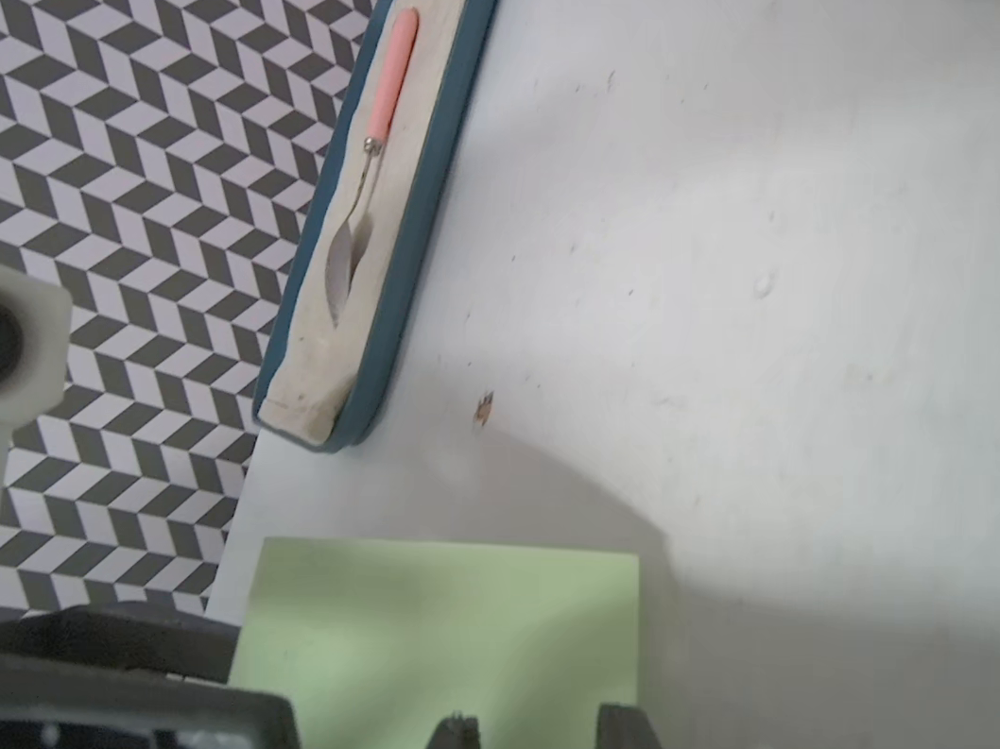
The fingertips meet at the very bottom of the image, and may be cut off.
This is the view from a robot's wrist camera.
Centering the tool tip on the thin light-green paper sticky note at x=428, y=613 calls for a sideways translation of 0.014 metres left.
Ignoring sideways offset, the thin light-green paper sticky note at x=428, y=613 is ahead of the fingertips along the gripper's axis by 0.025 metres.
